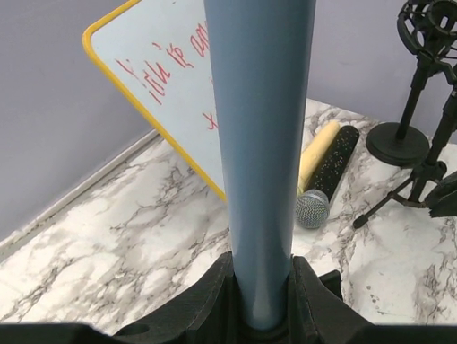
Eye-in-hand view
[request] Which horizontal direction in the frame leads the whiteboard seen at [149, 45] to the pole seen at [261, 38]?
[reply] Right.
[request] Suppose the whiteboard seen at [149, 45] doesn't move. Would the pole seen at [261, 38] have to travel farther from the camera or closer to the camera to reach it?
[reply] Farther.
